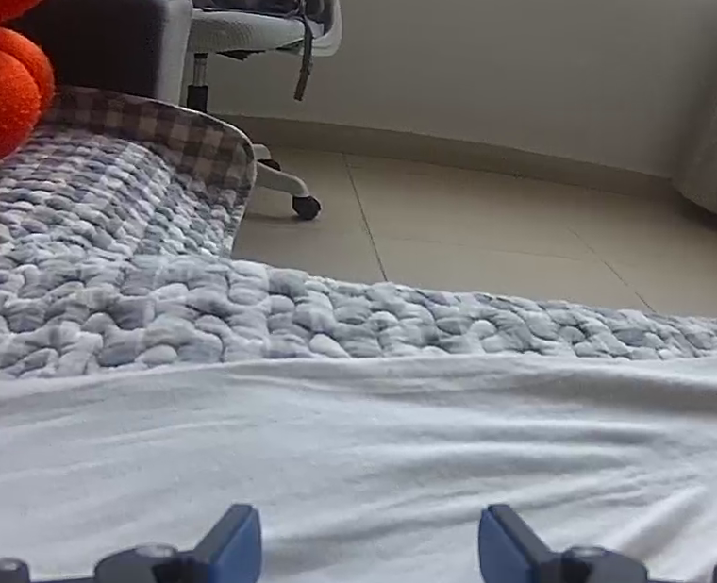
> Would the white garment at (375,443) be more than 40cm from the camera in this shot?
no
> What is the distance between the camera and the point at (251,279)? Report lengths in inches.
Looks like 12in.
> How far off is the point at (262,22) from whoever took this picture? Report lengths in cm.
134cm.
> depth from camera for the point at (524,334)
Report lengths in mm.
It's 315mm away.
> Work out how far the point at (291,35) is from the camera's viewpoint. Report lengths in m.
That's 1.41m.
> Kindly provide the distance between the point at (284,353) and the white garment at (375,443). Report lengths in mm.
roughly 67mm
